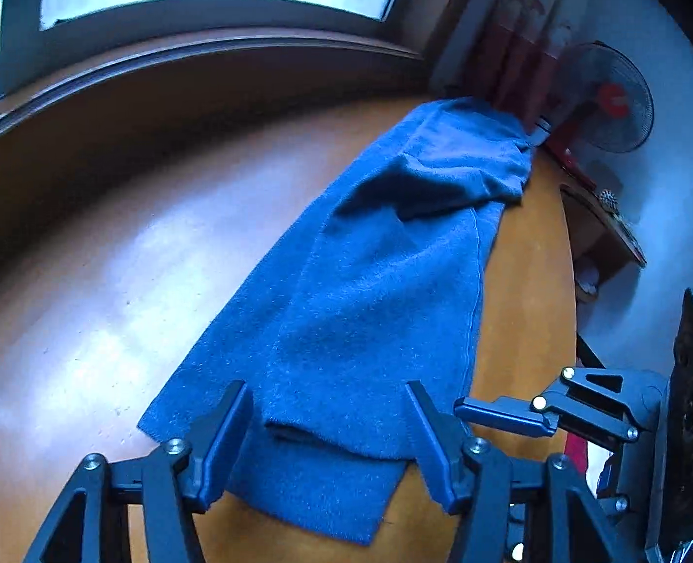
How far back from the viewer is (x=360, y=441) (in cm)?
13.1

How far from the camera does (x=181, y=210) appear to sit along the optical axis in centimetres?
19.4

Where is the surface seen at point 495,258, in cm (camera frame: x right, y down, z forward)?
(14.4, -2.4, 26.9)

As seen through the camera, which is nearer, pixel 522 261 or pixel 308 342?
pixel 308 342

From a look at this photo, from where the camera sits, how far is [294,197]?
0.239m

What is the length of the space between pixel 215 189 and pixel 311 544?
245 mm

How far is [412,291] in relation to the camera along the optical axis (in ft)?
0.630

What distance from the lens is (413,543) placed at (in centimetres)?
11.3

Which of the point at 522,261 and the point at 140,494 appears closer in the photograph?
the point at 140,494

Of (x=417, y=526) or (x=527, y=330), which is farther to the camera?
(x=527, y=330)

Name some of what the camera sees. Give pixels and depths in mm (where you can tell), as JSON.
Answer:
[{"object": "round wooden table", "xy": [89, 288], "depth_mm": 138}, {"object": "small shelf", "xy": [601, 234]}, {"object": "dark blue cloth", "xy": [360, 303], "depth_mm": 171}, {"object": "fan", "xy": [616, 101]}]

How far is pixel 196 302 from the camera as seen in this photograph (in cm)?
16.1

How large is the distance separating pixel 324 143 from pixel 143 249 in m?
0.218

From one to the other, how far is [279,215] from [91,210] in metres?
0.153

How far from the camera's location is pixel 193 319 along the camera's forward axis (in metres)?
0.154

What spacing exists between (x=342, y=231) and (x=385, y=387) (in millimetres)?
111

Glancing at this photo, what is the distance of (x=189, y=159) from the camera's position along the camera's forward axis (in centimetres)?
22.6

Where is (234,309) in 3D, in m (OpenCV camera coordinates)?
(-0.062, 0.015, 0.160)
